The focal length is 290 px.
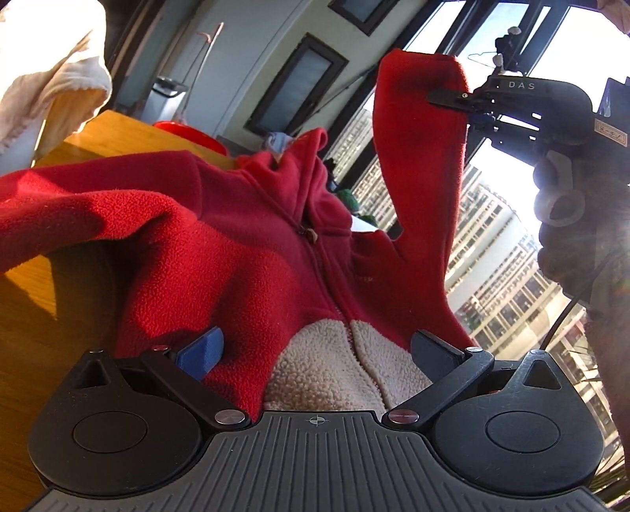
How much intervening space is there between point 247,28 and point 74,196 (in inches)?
95.27

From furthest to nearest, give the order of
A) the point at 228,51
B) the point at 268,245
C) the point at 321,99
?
the point at 321,99
the point at 228,51
the point at 268,245

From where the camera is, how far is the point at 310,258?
0.997 feet

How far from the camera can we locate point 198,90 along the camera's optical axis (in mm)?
1919

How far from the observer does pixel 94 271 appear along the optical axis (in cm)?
14.8

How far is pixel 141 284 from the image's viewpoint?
0.447 feet

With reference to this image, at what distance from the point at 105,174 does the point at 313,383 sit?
0.673ft

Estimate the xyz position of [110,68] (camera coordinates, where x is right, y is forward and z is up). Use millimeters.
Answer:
(-1003, 939, 934)

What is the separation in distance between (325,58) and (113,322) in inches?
102.12

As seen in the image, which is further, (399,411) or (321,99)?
(321,99)

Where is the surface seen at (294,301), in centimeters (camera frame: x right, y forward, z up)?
(-1.6, 22.3, -3.2)

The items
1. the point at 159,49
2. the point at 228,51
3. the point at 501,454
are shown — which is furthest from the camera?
the point at 228,51

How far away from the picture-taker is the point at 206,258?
0.182m

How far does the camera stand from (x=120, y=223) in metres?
0.131

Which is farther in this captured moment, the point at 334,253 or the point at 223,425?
the point at 334,253

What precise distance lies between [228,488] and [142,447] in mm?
21

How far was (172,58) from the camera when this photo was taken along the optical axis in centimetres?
165.7

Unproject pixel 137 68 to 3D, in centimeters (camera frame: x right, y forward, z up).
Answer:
(-123.0, 143.1, 132.0)

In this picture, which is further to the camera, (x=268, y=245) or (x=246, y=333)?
(x=268, y=245)

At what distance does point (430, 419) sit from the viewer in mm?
60

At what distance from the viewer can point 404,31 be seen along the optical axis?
1.967 m

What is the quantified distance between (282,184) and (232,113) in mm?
2213

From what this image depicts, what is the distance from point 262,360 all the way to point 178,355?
65 millimetres
